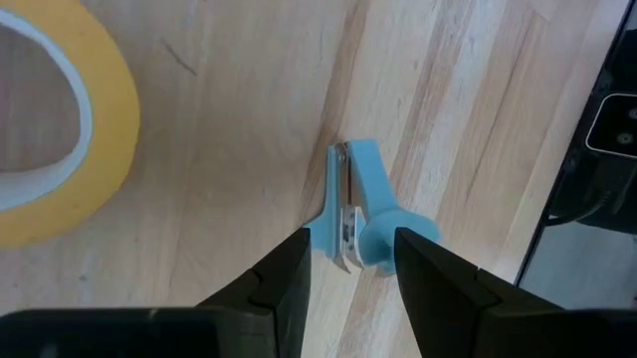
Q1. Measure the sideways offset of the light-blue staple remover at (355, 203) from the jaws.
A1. Around 0.3 centimeters to the right.

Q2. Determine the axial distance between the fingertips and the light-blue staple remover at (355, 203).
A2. It's 1.7 centimeters.

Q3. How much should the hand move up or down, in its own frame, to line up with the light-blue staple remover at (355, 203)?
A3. Around 0.6 centimeters up, I think.

